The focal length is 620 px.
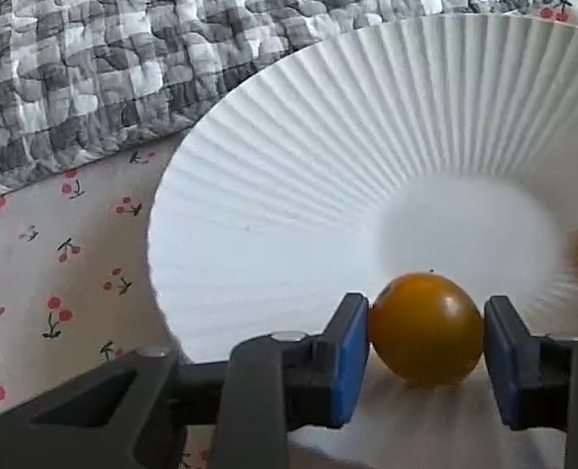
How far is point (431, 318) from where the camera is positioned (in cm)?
14.4

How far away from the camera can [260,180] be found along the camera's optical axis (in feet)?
0.778

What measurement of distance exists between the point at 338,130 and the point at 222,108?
0.049 m

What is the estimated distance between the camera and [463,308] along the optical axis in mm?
145

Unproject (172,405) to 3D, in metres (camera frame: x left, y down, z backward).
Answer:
(0.019, 0.027, -0.094)

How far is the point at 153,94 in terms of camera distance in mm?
296

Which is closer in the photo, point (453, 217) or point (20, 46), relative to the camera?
point (453, 217)

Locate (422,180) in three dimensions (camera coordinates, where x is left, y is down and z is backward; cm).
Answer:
(-5.4, -2.2, -24.6)

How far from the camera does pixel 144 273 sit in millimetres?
247

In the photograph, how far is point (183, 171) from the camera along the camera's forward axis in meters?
0.228

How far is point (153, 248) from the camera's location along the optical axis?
0.199 meters

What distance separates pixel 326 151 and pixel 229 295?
84mm

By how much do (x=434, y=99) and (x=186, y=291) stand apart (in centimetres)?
13.9

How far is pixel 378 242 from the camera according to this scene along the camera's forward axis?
0.755ft

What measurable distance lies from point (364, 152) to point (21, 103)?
178 millimetres

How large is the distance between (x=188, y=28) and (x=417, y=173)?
14.4cm

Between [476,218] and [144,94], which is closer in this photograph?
[476,218]

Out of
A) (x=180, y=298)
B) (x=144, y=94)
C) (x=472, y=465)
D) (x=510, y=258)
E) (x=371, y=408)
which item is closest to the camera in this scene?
(x=472, y=465)

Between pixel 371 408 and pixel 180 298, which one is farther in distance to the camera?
pixel 180 298

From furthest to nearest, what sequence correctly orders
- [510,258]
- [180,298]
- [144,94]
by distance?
[144,94] → [510,258] → [180,298]

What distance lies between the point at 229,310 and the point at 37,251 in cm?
12.5

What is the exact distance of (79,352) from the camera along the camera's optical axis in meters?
0.226

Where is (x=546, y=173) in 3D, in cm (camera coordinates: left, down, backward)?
(-10.2, -2.4, -23.1)
